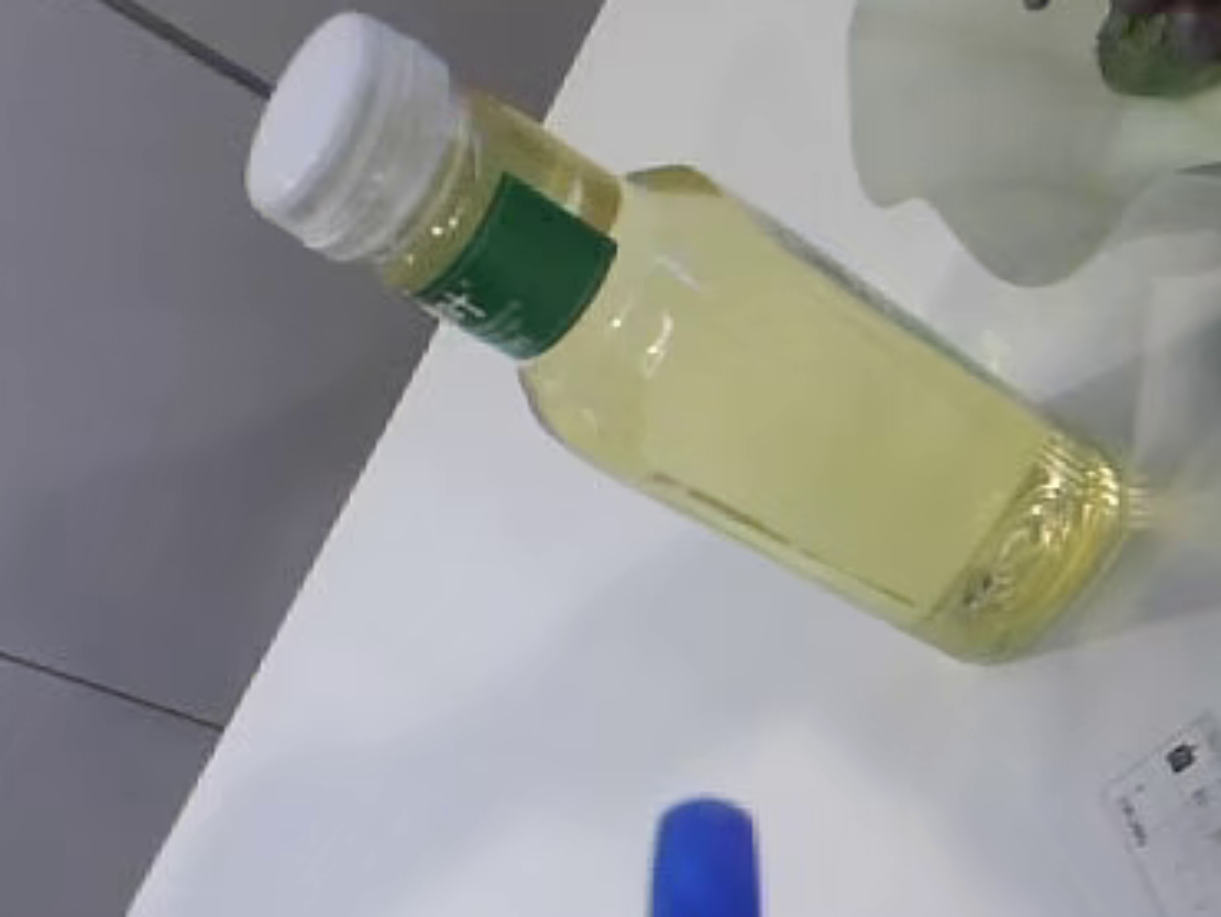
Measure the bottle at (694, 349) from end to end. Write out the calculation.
Actual span ≈ 21.0 cm
Edges: (282, 81), (1075, 598)
Apparent span = √((1075 - 282)² + (598 - 81)²) = 947 px
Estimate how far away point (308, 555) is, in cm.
107.0
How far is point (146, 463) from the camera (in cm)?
99.5
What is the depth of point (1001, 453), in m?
0.369
